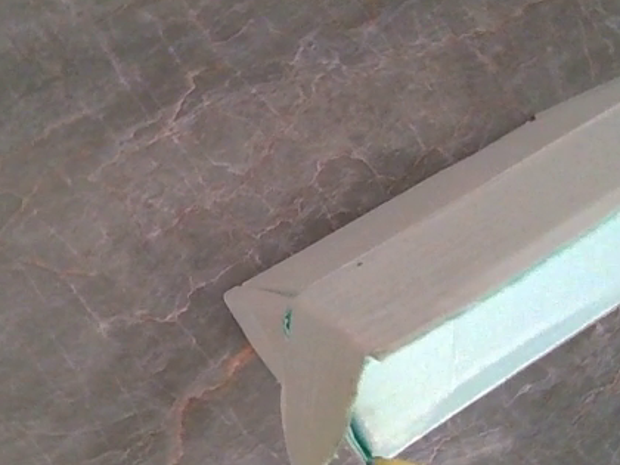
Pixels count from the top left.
Q: By how much does the camera's distance to the surface at (x=595, y=390) exceed its distance to the box located at (x=502, y=248) (m)? Round it.
A: Relative to the box located at (x=502, y=248), the surface at (x=595, y=390) is further back by 0.14 m.
Q: By how much does the camera's distance to the surface at (x=455, y=33) exceed its distance to the surface at (x=40, y=422) (m)? Round it.
A: Relative to the surface at (x=40, y=422), the surface at (x=455, y=33) is further back by 0.05 m.
Q: By how much does the camera's distance to the surface at (x=158, y=118) exceed its distance to the surface at (x=453, y=375) (m)? Round it.
A: Relative to the surface at (x=453, y=375), the surface at (x=158, y=118) is further back by 0.09 m.
Q: dist the surface at (x=595, y=390) to the box located at (x=502, y=248) (m)? Round it.
A: The straight-line distance between the surface at (x=595, y=390) and the box located at (x=502, y=248) is 0.18 m.
